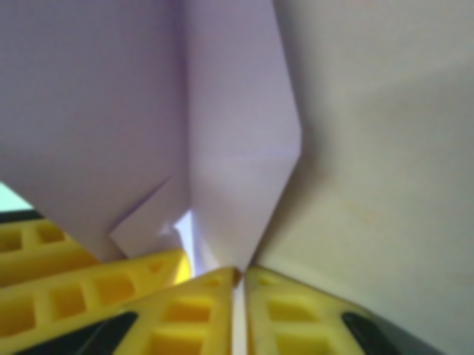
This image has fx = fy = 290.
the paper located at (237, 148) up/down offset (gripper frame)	up by 44 mm
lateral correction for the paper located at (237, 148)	left by 1 mm
